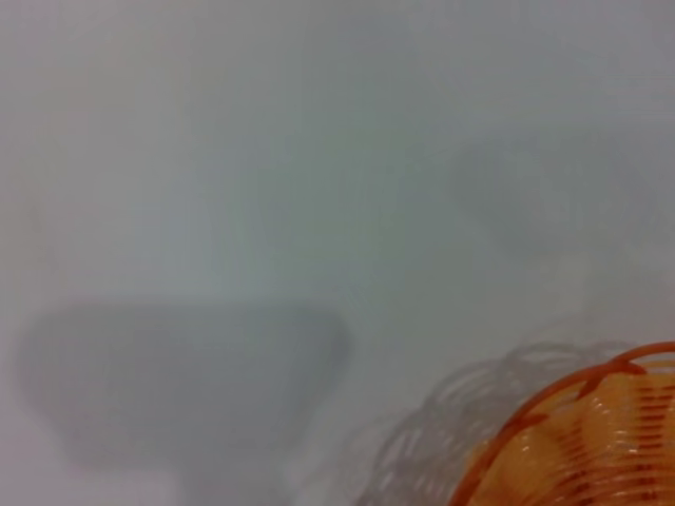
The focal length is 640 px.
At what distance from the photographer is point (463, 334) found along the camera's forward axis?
225 mm

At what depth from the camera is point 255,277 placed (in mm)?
221

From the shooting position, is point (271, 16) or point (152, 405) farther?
point (271, 16)

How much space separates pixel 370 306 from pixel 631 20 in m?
0.190

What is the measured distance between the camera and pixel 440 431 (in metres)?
0.211

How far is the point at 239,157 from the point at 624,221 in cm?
15.1

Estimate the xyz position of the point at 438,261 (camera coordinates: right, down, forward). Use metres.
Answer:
(0.039, 0.002, 0.234)

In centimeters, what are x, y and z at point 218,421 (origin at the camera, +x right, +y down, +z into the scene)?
(-3.5, 5.2, 20.1)

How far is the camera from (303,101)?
25.2 centimetres

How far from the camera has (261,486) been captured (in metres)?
0.196

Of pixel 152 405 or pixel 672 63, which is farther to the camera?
pixel 672 63

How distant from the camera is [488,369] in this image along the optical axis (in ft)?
0.727

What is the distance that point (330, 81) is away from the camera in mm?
258

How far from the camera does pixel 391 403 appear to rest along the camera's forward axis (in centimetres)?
21.2

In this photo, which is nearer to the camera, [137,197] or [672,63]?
[137,197]

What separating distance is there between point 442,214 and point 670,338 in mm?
94

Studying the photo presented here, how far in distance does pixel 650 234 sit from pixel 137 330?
0.195 meters

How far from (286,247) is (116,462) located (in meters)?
0.088

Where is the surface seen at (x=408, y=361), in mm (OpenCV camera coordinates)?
(27, 36, 218)

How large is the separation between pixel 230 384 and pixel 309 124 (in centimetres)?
10.4

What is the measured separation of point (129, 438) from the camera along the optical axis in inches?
7.70
